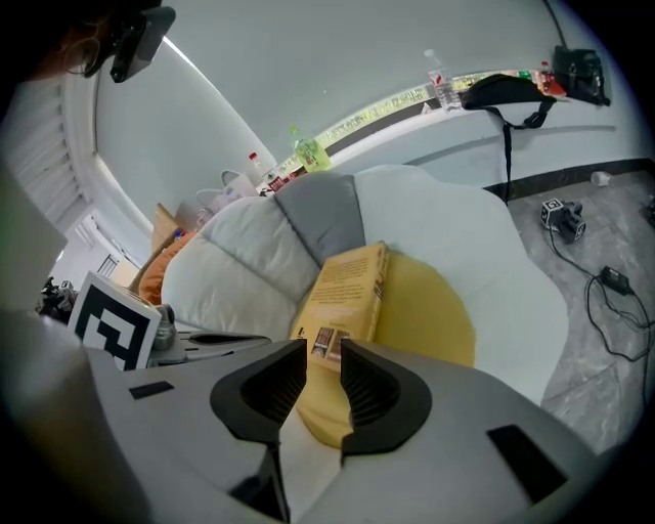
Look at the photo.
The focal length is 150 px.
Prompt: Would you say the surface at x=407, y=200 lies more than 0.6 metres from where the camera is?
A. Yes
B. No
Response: B

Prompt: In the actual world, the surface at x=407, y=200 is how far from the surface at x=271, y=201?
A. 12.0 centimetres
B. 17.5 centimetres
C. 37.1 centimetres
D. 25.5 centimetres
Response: C

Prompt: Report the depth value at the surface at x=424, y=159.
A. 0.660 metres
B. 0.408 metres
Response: B

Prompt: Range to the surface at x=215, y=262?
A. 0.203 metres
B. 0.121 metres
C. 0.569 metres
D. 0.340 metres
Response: D

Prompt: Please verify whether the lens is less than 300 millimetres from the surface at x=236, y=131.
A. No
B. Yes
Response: A

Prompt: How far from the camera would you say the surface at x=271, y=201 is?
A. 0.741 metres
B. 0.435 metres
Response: B

